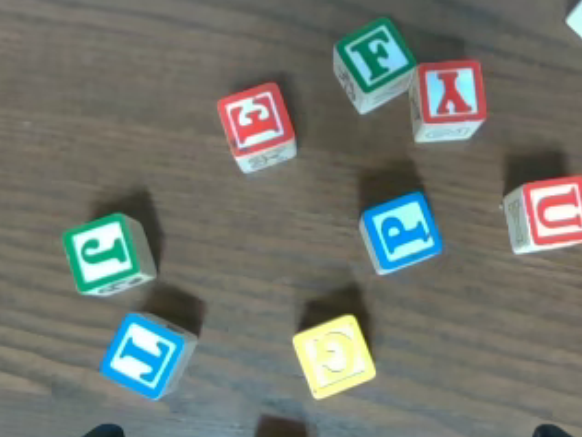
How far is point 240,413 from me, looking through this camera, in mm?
292 mm.
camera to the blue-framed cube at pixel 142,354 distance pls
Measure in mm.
268 mm.
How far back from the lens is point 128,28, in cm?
32.7 cm.
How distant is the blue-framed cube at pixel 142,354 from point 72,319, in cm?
5.6 cm.
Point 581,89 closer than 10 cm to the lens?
No.
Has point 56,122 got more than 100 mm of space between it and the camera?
Yes.
